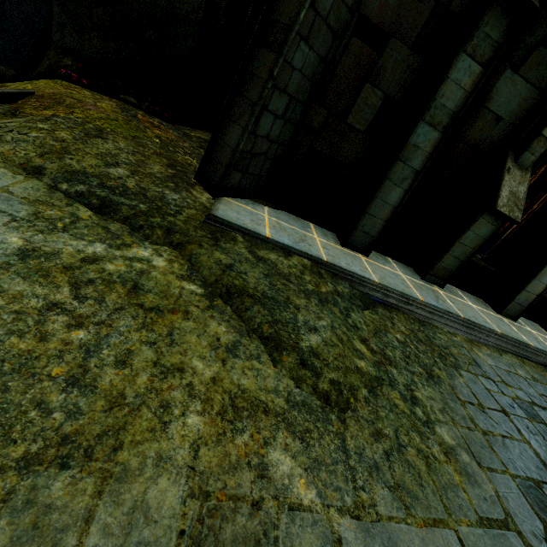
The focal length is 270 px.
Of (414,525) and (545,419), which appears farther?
(545,419)

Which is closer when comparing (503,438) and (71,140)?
(503,438)

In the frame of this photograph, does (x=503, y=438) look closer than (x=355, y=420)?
No

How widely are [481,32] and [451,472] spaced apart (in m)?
6.24

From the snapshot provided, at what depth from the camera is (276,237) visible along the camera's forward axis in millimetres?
4633

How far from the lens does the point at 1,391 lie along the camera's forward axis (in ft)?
5.35

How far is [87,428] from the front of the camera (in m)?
1.67

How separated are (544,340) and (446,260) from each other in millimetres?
3757

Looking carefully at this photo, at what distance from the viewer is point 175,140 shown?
6.21 m

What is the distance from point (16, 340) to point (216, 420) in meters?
1.49

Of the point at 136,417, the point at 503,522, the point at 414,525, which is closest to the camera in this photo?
the point at 136,417

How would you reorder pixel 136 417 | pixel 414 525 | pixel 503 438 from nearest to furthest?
pixel 136 417 < pixel 414 525 < pixel 503 438

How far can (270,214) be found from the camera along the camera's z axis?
545 centimetres

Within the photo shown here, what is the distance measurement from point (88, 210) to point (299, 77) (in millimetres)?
3808

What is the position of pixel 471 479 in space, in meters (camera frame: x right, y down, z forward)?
(1.96, 2.03, 2.70)

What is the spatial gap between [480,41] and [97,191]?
634cm

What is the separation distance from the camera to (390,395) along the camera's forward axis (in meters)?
3.16

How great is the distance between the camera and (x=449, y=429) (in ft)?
10.3

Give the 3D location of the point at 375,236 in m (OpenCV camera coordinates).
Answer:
(2.18, -0.79, 5.84)

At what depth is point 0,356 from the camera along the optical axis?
1.76 metres

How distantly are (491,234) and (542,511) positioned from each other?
5.00 metres

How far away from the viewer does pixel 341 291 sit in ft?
15.2

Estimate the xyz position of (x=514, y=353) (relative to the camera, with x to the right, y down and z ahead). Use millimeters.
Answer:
(5392, 1791, 6129)
